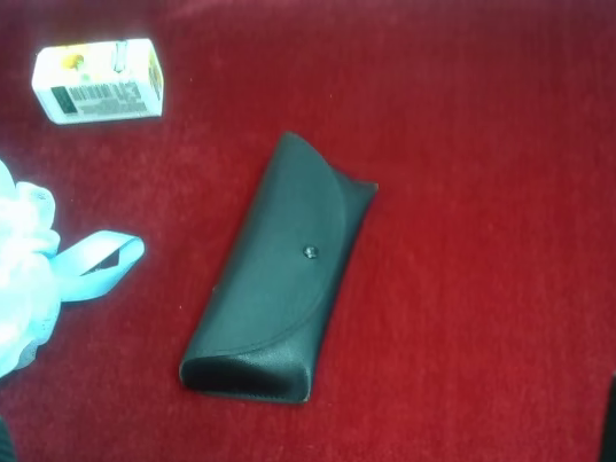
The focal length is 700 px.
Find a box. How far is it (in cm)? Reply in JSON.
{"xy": [98, 80], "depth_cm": 46.5}
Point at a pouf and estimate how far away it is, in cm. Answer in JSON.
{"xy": [8, 276], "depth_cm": 34.7}
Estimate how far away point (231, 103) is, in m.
0.507
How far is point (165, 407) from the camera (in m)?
0.385
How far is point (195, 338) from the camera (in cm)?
37.0
